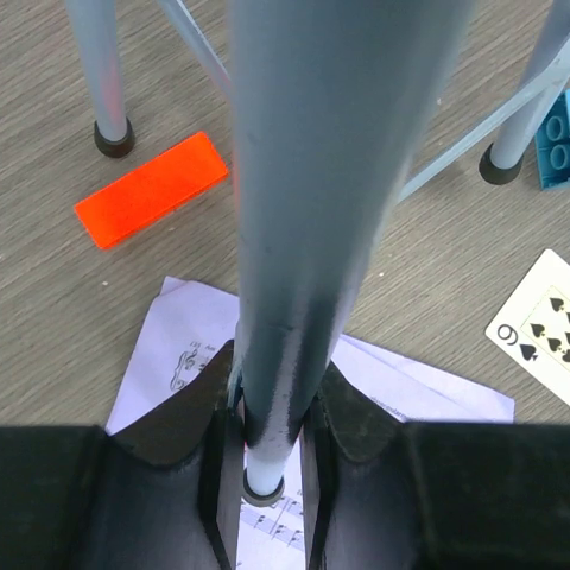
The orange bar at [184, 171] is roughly 1.1 inches across.
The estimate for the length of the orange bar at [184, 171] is 3.0 inches.
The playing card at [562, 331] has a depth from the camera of 11.6 inches.
